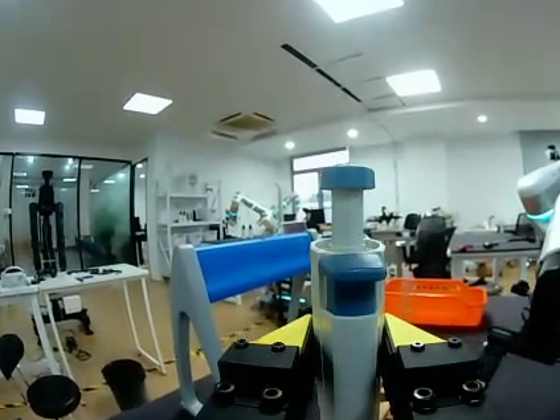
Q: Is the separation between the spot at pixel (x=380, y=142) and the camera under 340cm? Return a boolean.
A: False
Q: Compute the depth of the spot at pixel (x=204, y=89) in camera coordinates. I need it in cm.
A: 322.4cm
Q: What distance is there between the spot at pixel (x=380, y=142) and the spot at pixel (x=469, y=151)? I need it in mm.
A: 1848mm
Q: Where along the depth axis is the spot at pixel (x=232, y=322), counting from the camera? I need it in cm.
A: 269.7cm
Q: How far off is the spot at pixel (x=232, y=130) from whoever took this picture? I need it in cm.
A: 497.5cm
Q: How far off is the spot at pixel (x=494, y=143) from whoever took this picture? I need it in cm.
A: 410.0cm
